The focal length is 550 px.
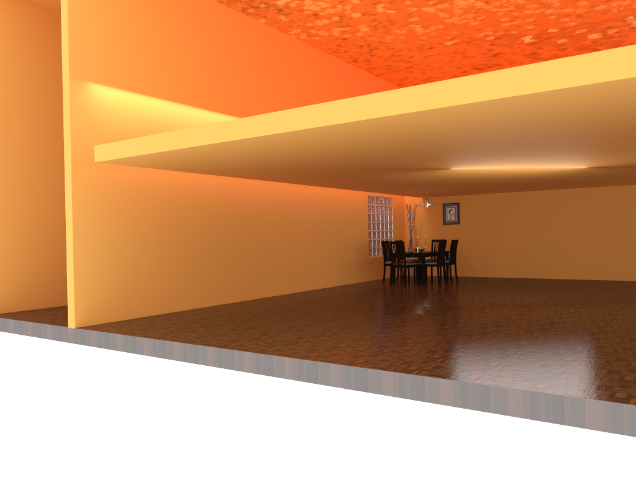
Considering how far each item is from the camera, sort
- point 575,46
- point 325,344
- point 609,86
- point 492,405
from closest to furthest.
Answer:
point 609,86 < point 492,405 < point 325,344 < point 575,46

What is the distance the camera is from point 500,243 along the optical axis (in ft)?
36.7

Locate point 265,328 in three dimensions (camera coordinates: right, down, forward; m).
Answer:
(-0.53, 0.91, 5.53)

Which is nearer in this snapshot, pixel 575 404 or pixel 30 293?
pixel 575 404

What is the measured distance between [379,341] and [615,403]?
6.92 ft

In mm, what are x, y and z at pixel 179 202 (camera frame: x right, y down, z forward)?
(-1763, -456, 7026)

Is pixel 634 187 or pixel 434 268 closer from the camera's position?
pixel 634 187

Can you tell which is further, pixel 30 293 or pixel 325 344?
pixel 30 293

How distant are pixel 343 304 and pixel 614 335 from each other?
3.43m

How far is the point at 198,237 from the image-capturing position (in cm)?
728

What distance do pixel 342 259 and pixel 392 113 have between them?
6651 millimetres

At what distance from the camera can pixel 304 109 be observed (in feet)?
13.4

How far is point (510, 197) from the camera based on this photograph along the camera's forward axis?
1106 cm

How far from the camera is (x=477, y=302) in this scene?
724 cm

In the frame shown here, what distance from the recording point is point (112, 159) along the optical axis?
213 inches

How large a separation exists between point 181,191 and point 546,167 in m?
4.60

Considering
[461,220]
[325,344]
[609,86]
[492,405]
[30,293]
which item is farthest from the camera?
[461,220]

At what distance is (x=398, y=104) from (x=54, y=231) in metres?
5.96

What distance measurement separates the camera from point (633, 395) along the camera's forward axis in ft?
10.0

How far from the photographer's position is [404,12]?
8.12 metres

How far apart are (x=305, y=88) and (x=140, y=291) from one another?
15.2 ft

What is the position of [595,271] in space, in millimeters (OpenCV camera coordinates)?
(5136, 615, 10201)

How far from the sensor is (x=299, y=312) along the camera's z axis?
6703 mm
